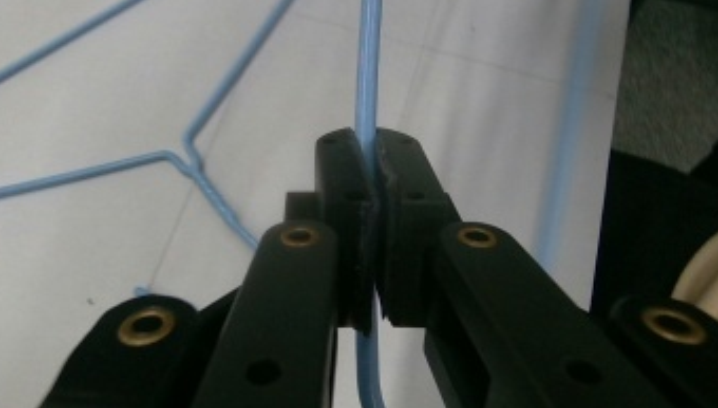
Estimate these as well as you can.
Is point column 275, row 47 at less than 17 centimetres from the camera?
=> No.
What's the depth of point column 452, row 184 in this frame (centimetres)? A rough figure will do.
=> 24 centimetres.
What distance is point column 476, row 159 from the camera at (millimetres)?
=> 241 millimetres.
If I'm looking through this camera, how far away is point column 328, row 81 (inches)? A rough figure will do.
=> 10 inches.
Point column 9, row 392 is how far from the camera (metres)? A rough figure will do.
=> 0.19 metres.
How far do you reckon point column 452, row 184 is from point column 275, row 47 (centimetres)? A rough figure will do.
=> 13 centimetres.
